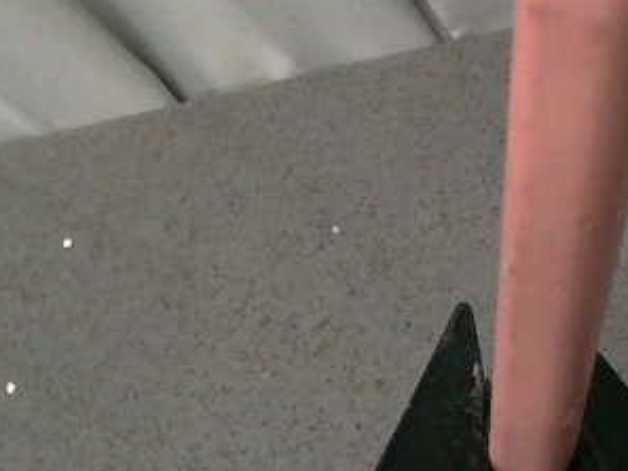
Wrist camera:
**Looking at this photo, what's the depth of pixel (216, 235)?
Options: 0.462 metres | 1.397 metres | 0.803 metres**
0.462 metres

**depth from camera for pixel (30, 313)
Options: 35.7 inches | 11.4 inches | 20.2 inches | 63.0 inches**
20.2 inches

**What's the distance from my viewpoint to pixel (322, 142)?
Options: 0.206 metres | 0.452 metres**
0.452 metres

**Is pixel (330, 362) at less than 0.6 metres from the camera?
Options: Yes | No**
Yes

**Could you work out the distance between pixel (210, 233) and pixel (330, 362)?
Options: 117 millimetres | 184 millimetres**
117 millimetres

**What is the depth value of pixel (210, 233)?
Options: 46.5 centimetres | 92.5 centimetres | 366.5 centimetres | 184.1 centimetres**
46.5 centimetres

